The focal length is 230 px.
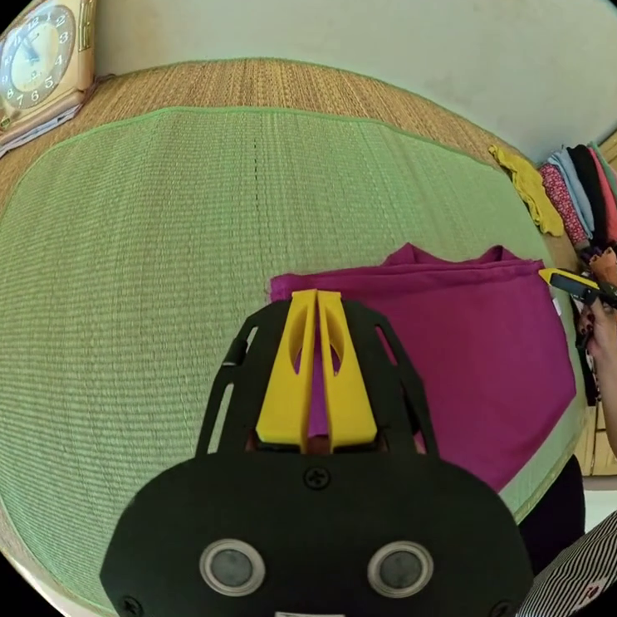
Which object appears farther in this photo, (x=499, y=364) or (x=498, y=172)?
(x=498, y=172)

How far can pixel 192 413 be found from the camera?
0.667ft

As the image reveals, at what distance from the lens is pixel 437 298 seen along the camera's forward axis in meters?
0.270

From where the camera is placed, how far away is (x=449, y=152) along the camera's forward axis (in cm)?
42.6

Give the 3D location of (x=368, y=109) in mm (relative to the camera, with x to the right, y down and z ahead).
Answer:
(128, -437, 393)

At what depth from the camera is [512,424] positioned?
0.829 ft

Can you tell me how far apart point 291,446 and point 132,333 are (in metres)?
0.222

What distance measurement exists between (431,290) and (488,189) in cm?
41.8

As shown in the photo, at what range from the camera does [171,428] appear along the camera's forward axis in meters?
0.193

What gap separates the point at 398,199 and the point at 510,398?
0.356 meters

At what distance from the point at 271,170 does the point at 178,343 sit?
0.798 feet

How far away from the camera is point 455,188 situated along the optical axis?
0.377 meters

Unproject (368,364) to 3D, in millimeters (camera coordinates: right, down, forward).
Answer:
(22, 21, 83)

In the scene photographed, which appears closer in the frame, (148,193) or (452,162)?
(148,193)

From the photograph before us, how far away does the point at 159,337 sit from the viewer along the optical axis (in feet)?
0.681

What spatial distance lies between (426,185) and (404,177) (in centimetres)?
4.9

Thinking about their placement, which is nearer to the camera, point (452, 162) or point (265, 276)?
point (265, 276)

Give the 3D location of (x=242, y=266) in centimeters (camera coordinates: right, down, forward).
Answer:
(-7.1, -4.4, 24.6)

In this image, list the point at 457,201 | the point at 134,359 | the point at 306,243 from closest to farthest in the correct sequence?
the point at 134,359, the point at 306,243, the point at 457,201

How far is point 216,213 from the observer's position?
0.824 feet

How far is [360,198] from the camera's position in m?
0.300

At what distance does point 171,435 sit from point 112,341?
0.113 meters

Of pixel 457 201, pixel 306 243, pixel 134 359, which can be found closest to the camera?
pixel 134 359
